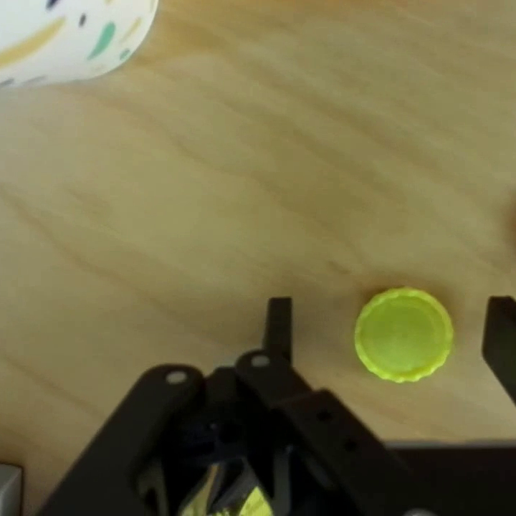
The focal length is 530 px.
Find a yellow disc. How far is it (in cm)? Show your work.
Location: (405, 335)
Edge pixels: (353, 335), (453, 335)
Size in pixels = 453 - 353 = 100 px
Real size ≈ 3.2 cm
Distance from the camera = focal length × real size / size in pixels = 530 × 3.2 / 100 = 17.0 cm
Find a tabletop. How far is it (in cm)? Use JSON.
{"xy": [157, 215], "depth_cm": 16.9}
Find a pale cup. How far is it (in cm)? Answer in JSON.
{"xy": [13, 44], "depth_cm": 8.6}
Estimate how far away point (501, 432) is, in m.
0.184
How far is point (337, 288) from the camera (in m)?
0.173
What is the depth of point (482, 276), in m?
0.169
